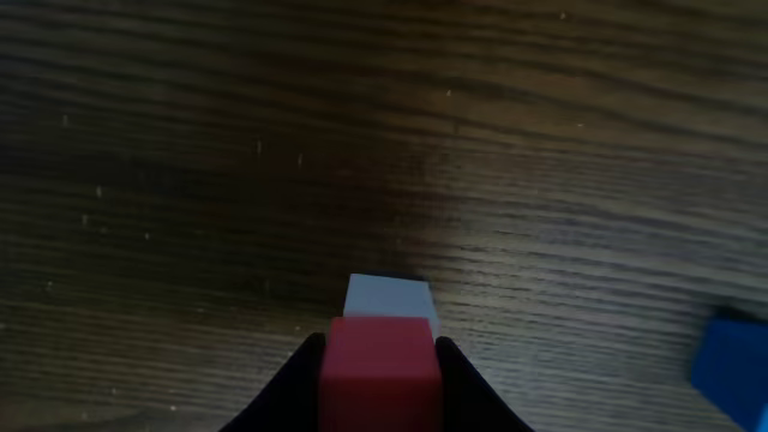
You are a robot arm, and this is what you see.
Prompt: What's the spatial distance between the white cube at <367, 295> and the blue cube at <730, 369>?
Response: 11.7 centimeters

